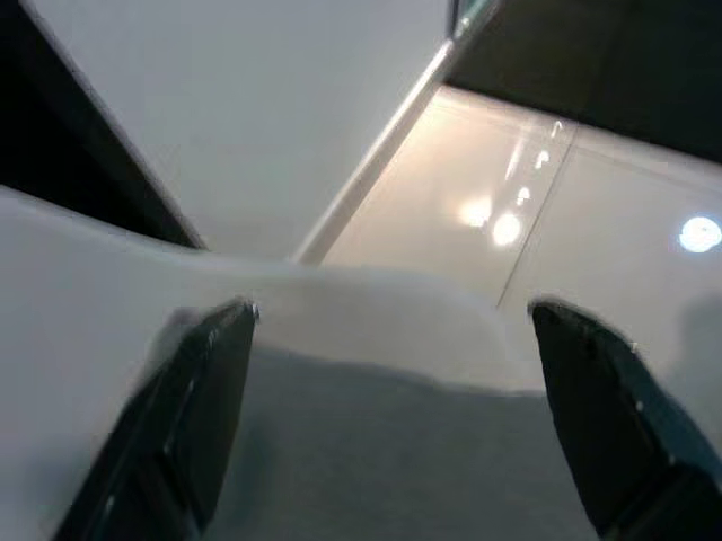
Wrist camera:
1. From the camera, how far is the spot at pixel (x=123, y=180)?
Close to 48.8cm.
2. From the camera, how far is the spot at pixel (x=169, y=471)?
Close to 6.7cm.
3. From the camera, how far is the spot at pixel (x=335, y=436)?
Close to 30.9cm.
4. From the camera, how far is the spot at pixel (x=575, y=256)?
Close to 88.9cm.
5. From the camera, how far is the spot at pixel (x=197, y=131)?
Close to 55.6cm.
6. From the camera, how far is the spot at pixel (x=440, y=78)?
Close to 108.8cm.
